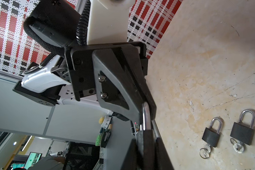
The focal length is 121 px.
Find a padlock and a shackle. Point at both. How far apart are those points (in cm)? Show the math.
Padlock: pixel (145, 146), depth ~ 7.6 cm
Shackle: pixel (145, 115), depth ~ 8.9 cm
Offset in the image plane ~ 1.4 cm
Depth offset = 8.9 - 7.6 = 1.3 cm
Distance = sqrt(offset in the image plane**2 + depth offset**2) = sqrt(1.4**2 + 1.3**2) = 1.9 cm
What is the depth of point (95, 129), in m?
0.96
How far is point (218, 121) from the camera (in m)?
0.28
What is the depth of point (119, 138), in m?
0.68
